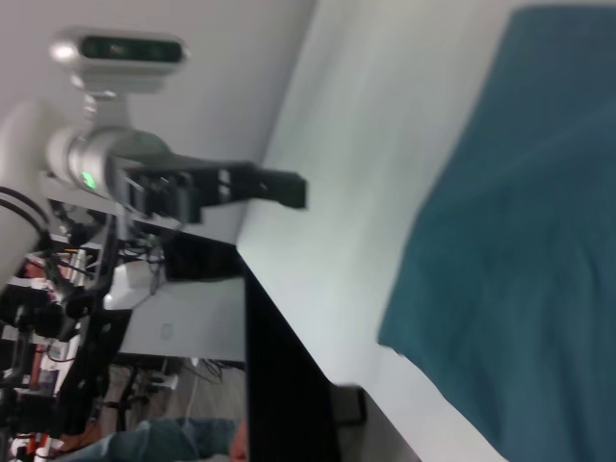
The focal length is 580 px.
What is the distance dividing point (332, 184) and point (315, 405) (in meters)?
0.336

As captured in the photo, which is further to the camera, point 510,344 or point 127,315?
point 127,315

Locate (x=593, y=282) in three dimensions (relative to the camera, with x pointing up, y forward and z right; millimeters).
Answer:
(-23, 283, 134)

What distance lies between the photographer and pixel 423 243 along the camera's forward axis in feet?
1.318

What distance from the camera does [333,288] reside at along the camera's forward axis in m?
0.544

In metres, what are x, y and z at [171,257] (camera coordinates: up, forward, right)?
(-0.077, 1.878, -0.456)

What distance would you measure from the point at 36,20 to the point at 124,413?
15.975 feet

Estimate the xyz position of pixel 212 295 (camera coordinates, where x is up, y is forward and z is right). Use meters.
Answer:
(-0.205, 1.919, -0.334)

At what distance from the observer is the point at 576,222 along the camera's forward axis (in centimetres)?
30.0

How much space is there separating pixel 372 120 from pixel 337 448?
1.552 ft

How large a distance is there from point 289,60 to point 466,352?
664mm

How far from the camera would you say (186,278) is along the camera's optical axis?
191.7 centimetres

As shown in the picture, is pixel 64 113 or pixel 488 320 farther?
pixel 64 113

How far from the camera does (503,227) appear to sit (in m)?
0.345

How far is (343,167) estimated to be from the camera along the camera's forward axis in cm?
59.8

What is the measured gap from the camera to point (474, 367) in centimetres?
31.4

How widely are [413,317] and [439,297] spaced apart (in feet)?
0.070

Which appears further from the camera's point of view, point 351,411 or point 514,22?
point 351,411

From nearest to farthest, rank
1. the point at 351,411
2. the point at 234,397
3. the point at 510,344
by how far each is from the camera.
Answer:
1. the point at 510,344
2. the point at 351,411
3. the point at 234,397

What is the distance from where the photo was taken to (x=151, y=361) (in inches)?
193.18

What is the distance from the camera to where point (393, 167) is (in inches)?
19.81

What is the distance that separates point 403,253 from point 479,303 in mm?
87

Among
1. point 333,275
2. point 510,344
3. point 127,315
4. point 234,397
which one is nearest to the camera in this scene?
point 510,344
